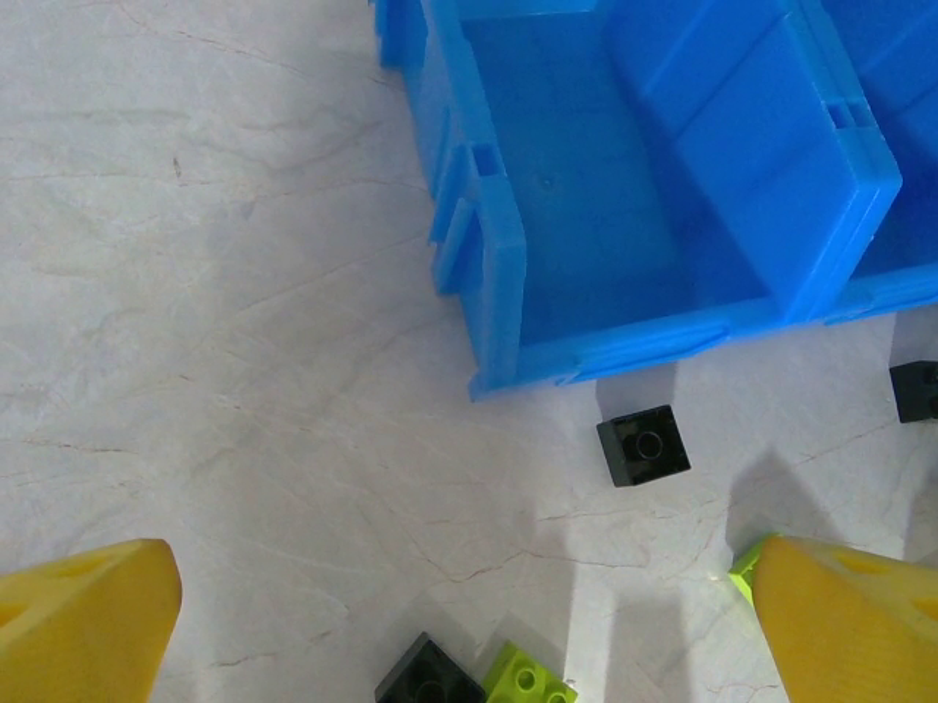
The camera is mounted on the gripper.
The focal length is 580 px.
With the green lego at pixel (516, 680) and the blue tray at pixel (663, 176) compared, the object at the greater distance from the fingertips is the blue tray.
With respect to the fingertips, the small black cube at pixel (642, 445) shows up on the right side of the frame.
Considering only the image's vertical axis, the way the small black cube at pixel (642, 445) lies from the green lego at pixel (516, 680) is up.
